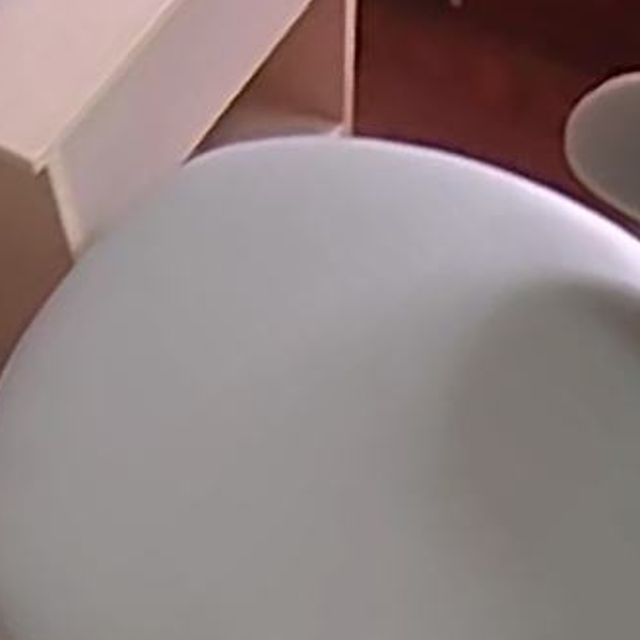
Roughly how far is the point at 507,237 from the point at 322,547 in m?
0.310

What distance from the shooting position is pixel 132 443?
1.067 metres

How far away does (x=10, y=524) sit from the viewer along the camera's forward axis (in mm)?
1037

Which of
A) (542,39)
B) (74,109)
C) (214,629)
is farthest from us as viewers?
(542,39)

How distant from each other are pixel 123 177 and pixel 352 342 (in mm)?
416

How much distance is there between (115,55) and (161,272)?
7.33 inches

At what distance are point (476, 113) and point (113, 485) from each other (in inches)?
40.68

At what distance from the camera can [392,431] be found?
106.8cm

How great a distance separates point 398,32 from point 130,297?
0.844 meters

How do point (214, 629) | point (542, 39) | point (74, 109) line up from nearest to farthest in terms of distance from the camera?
point (214, 629) < point (74, 109) < point (542, 39)

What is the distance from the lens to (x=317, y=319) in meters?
1.114

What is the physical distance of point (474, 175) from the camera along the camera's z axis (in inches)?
47.03

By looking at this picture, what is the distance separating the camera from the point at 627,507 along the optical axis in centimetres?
104.6

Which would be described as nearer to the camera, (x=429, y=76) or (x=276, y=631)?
(x=276, y=631)

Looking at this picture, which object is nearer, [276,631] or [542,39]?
[276,631]

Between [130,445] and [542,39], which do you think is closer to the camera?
[130,445]

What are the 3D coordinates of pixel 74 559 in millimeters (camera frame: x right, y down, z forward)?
(-186, 181, 1019)

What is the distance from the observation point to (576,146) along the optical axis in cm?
105.8

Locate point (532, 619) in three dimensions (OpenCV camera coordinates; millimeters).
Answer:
(160, 226, 1016)

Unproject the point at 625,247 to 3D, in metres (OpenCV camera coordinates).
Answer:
(0.257, -0.061, 1.154)

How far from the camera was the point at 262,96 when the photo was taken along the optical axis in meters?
1.639

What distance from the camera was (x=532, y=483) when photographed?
1.056 m

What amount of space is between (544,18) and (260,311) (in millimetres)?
876
